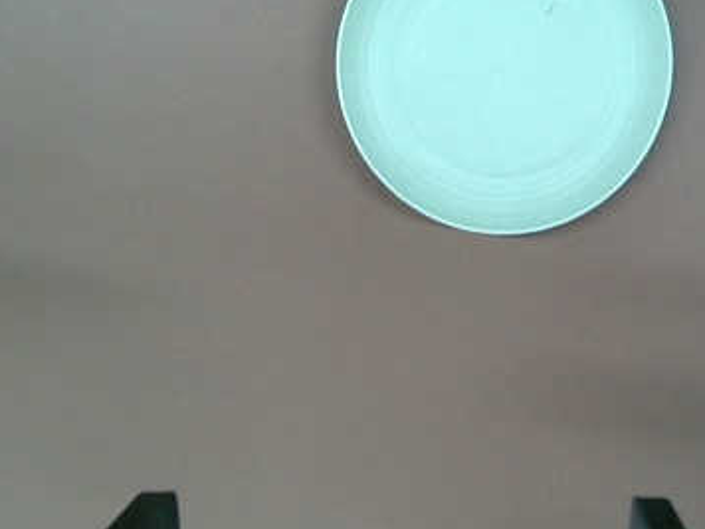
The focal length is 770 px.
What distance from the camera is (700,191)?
51.7 cm

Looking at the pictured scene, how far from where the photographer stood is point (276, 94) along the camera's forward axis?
549 mm

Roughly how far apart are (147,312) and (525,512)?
32.9 cm

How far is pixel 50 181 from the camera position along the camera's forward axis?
1.939 feet

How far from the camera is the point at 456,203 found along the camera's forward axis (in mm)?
536

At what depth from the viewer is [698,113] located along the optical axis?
50.5cm

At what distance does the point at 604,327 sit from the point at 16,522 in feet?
1.618

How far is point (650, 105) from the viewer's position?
1.625 feet

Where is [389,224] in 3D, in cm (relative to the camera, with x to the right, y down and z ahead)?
(2.8, -2.9, 55.8)

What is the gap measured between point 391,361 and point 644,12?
30.7cm

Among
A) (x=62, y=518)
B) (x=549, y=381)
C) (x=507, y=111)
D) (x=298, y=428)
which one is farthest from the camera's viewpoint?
(x=62, y=518)

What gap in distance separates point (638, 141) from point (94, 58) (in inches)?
15.19

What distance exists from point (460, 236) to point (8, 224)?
33.4 cm

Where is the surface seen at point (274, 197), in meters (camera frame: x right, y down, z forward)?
(-0.055, -0.049, 0.567)

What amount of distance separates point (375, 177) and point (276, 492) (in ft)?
0.863

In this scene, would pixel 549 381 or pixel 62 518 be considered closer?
pixel 549 381

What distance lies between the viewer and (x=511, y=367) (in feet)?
1.867

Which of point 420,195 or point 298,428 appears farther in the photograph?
point 298,428

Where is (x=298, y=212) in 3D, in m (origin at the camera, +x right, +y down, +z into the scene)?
(-0.038, -0.038, 0.567)

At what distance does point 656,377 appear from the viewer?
1.814ft

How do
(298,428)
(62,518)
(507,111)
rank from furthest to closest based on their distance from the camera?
(62,518) → (298,428) → (507,111)

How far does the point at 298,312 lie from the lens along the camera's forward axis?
0.585 meters

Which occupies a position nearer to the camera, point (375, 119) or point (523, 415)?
point (375, 119)
